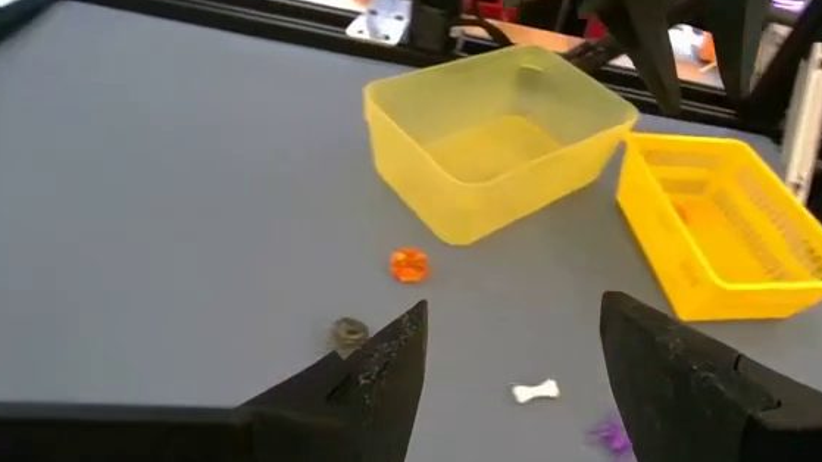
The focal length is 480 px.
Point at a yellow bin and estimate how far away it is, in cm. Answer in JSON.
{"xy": [496, 124], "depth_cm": 44.1}
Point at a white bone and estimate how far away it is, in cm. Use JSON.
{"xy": [525, 393], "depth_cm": 26.3}
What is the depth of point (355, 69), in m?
0.470
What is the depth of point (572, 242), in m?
0.355
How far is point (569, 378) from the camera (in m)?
0.276
